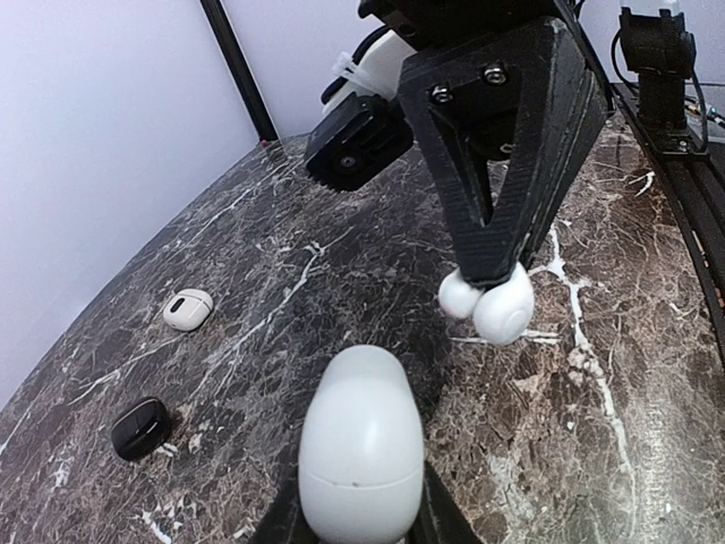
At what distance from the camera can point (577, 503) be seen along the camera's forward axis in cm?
14.0

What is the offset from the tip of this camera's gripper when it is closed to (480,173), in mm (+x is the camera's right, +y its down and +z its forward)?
(43, -90, 39)

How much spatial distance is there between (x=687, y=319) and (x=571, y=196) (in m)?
0.169

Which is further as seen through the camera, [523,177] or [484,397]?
[484,397]

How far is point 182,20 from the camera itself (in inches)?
24.94

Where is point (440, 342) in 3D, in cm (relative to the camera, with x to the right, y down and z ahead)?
(5.7, 4.5, 24.8)

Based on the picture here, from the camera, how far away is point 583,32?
4.07 inches

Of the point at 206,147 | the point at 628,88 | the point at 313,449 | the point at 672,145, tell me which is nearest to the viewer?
the point at 313,449

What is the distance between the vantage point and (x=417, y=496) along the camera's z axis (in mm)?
63

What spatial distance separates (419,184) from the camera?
1.390 ft

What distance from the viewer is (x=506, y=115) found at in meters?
0.120

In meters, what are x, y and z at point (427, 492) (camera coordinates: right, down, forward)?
(0.016, 0.048, 0.075)

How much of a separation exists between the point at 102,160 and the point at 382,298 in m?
0.535

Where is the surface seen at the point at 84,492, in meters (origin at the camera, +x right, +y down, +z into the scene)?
(-0.217, 0.176, 0.227)

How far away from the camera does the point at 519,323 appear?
0.095m

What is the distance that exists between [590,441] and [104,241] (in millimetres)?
666

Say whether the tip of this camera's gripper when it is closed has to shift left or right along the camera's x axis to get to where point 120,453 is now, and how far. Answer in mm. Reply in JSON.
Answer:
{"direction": "left", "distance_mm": 176}

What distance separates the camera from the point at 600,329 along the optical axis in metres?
0.208

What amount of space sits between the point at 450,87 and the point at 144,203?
639mm

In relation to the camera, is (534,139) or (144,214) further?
(144,214)

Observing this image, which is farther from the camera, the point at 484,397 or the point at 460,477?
the point at 484,397

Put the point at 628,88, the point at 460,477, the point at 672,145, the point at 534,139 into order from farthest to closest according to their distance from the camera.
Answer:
the point at 628,88, the point at 672,145, the point at 460,477, the point at 534,139

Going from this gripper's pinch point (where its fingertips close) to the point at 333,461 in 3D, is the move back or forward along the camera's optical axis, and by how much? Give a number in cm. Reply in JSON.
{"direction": "back", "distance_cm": 3.1}

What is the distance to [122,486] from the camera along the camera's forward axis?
225 mm

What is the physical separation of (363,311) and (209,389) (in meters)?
0.136

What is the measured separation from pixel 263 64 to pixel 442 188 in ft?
2.674

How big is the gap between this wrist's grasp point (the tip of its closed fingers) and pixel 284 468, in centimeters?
13.9
